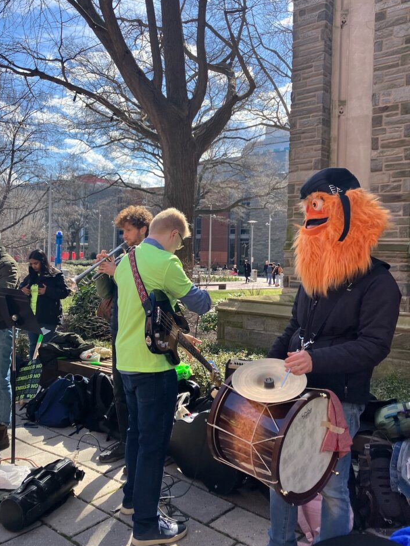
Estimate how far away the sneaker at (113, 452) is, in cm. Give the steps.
Opposite edges: (98, 460), (125, 447)
Real size across the view ≈ 25.7 cm
Size in the image = sqrt((125 - 98)^2 + (460 - 447)^2) = 30 px
Focal length ≈ 470 px
Depth = focal length * real size / size in the image = 470 * 25.7 / 30 = 402.6 cm
